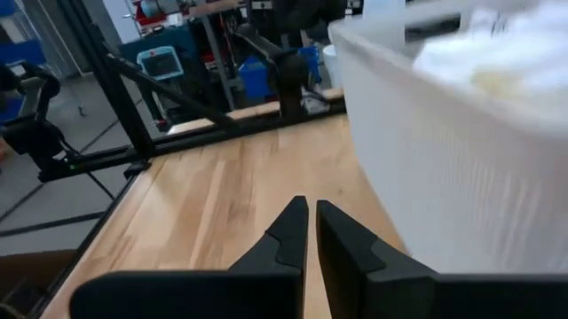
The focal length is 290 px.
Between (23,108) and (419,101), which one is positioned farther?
(23,108)

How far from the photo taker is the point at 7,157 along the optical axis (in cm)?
342.3

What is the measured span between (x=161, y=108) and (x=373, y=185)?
2.585 m

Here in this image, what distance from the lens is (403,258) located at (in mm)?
64

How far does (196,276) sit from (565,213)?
133 millimetres

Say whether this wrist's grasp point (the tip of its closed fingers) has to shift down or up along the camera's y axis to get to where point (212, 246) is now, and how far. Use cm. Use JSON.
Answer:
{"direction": "down", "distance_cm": 9.9}

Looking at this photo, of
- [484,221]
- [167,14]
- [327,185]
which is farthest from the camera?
[167,14]

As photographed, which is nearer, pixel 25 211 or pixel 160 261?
pixel 160 261

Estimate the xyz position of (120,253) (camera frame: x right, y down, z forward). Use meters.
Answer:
(-0.243, 0.137, 0.421)

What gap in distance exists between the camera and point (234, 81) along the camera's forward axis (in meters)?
2.738

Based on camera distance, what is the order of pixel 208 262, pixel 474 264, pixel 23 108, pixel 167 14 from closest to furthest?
pixel 474 264
pixel 208 262
pixel 23 108
pixel 167 14

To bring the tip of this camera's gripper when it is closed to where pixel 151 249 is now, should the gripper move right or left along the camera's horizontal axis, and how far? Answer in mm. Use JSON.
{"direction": "left", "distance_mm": 203}

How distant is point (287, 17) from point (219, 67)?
7.752 feet

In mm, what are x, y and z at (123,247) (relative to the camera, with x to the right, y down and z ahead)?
(-243, 131, 431)

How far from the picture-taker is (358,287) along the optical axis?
0.063m

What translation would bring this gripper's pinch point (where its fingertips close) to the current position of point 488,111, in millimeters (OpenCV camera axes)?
(73, -39, 7)

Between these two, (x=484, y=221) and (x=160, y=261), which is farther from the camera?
(x=160, y=261)

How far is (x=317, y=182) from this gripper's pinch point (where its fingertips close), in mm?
361

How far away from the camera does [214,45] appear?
257.2 cm

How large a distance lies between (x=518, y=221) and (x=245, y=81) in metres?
2.149

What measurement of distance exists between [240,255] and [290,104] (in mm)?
388

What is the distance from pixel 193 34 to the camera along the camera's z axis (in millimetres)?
2491

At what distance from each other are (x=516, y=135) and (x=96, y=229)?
1.874 feet

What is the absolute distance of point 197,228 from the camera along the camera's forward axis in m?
0.434

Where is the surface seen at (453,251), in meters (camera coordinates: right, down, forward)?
(0.113, 0.060, 0.190)

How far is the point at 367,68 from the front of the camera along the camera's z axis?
255 mm

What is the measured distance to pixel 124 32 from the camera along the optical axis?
130.28 inches
